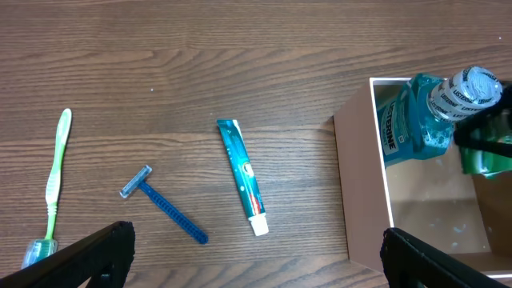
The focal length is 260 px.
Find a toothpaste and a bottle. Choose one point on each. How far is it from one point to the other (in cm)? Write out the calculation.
Toothpaste: pixel (243, 178), depth ≈ 30.3 cm
Bottle: pixel (412, 128), depth ≈ 22.3 cm
Gap across the image ≈ 15.9 cm
Depth gap = 30.3 - 22.3 = 8.0 cm
Total distance = √(gap across the image² + depth gap²) = √(15.9² + 8.0²) = 17.8 cm
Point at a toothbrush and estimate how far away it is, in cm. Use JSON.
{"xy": [54, 180], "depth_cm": 30.1}
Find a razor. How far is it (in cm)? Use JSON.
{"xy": [171, 210], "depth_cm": 29.9}
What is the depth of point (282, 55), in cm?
37.3
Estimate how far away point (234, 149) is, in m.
0.311
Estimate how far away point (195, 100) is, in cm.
34.5
